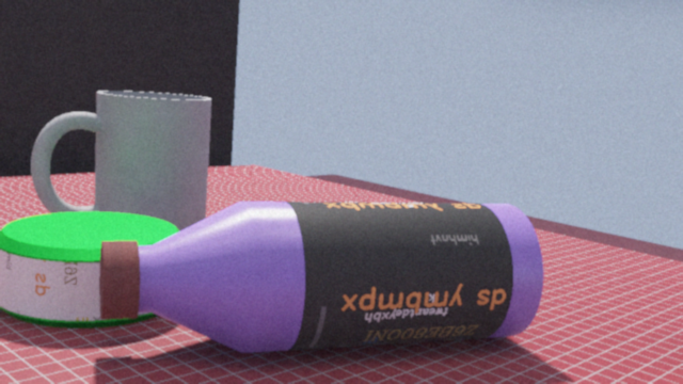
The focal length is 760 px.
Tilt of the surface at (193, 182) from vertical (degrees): 0
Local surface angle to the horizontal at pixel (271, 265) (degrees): 67
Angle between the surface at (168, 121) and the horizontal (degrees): 90
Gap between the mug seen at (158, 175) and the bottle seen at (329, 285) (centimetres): 11.0
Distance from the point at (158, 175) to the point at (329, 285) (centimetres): 17.6
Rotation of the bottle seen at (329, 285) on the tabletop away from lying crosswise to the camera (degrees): 20
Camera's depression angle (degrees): 9
